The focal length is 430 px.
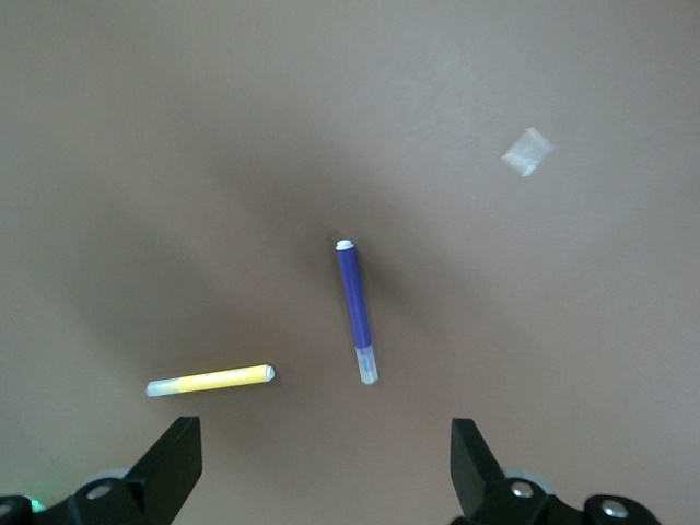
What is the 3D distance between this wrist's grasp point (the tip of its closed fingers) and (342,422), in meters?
0.264

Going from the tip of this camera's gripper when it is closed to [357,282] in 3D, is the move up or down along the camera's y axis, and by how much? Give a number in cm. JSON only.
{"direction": "up", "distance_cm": 4.9}

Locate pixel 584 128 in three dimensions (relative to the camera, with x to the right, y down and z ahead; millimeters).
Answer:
(174, -105, 317)

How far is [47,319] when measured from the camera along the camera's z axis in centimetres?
43.0

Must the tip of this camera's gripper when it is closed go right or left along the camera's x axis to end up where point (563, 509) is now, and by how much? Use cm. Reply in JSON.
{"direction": "right", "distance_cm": 6.2}

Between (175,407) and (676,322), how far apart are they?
46.9 centimetres

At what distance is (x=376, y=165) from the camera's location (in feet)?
1.133

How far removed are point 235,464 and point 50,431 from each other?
0.216m

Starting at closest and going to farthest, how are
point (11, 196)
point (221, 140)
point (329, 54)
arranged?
point (329, 54)
point (221, 140)
point (11, 196)

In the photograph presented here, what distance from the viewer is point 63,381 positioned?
1.469ft

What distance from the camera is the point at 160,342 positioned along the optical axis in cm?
41.8

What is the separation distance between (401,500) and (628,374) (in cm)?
24.5

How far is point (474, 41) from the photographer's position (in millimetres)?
312

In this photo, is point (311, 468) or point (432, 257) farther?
point (311, 468)

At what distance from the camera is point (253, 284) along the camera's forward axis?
388mm

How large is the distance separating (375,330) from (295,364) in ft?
0.279

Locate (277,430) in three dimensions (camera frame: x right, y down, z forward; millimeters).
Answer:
(-77, 164, 426)

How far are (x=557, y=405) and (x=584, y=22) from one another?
309 millimetres

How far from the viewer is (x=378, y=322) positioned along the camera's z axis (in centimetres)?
38.1

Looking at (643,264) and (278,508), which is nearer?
(643,264)

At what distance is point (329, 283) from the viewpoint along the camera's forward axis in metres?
0.378

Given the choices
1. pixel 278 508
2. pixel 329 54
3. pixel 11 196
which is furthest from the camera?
pixel 278 508

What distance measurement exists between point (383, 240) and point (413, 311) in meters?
0.069

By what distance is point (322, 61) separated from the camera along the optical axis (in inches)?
13.00

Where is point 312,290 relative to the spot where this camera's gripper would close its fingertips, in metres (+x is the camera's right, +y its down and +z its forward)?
(-0.027, -0.041, 0.217)

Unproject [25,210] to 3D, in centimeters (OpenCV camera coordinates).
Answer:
(-31.3, -5.4, 40.1)
